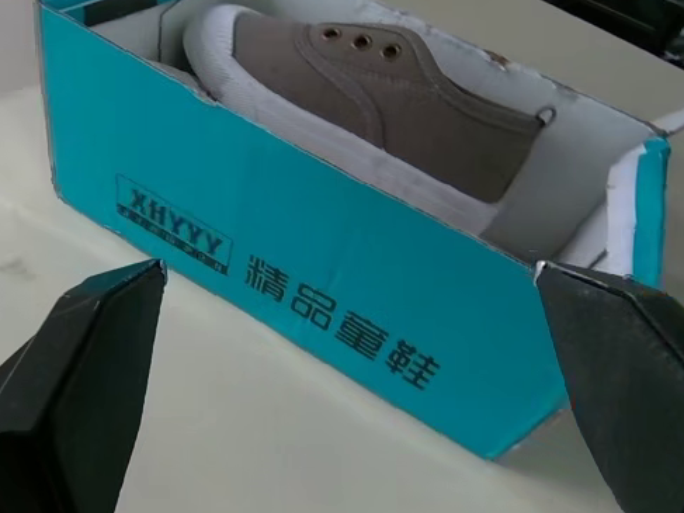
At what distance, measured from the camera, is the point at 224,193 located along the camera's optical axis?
0.593 ft

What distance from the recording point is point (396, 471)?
19.0cm

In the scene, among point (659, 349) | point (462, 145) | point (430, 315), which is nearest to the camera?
point (659, 349)

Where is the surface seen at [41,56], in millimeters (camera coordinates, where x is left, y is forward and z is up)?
(104, 183, 69)

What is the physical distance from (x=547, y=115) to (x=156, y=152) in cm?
16.1

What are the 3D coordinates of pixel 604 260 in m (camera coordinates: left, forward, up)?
(-0.086, 0.188, -0.001)

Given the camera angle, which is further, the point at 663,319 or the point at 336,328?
the point at 336,328

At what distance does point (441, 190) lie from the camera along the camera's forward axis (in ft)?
0.670

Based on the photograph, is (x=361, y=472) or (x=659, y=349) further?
(x=361, y=472)

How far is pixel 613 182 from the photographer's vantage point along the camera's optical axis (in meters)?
0.219

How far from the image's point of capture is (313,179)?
6.38 inches

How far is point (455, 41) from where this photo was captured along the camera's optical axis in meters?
0.240

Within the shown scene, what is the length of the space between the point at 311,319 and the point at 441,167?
0.242 ft

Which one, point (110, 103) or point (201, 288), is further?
point (201, 288)

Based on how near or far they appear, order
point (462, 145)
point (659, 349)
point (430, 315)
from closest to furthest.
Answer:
point (659, 349) → point (430, 315) → point (462, 145)

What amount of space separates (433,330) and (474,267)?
0.099 ft

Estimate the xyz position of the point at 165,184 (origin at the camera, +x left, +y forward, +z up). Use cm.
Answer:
(6.2, 19.1, 2.5)

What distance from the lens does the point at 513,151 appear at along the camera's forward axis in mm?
206

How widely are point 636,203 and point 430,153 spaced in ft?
0.231

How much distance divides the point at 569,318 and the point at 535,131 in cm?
12.9

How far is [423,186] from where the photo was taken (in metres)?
0.205

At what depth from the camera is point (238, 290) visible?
206mm

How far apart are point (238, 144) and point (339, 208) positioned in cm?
3.7
